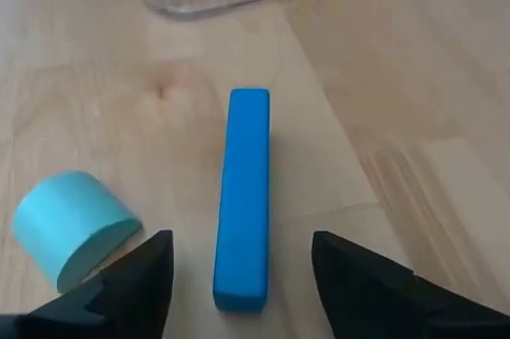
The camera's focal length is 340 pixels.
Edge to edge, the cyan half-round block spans three centimetres.
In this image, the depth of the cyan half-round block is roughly eleven centimetres.
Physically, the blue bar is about eight centimetres in length.
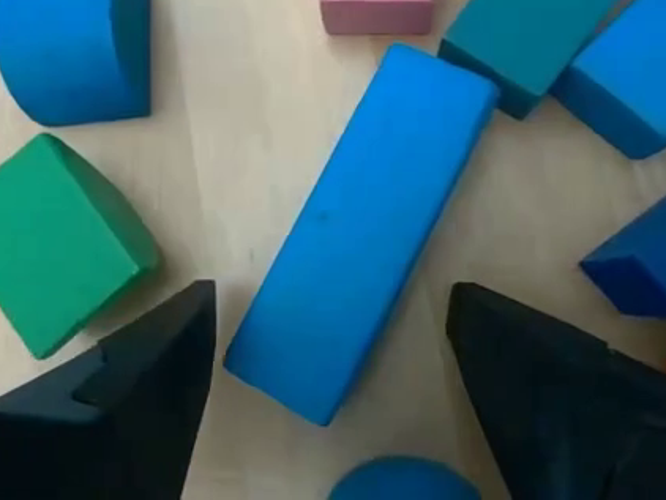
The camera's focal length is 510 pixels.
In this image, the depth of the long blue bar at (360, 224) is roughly ten centimetres.
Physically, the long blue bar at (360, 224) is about seven centimetres in length.
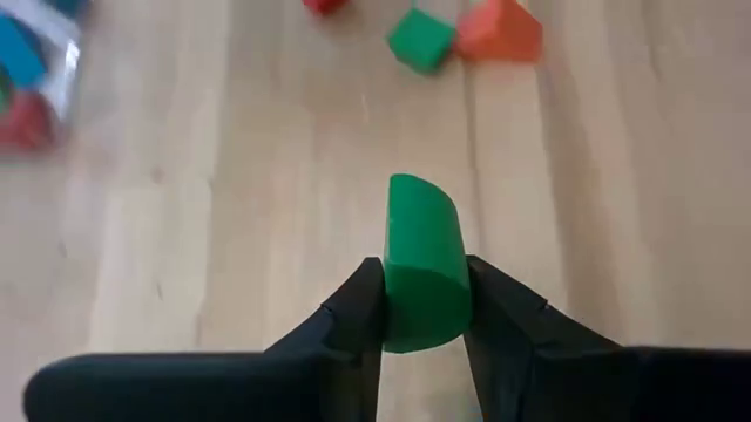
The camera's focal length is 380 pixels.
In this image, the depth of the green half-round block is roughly nine centimetres.
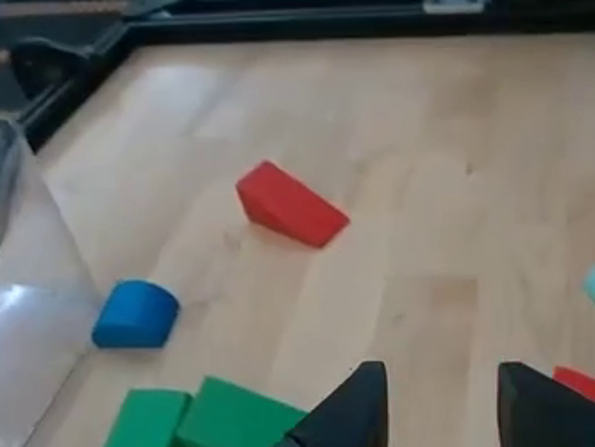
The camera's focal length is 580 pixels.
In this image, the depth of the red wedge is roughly thirty-four centimetres.
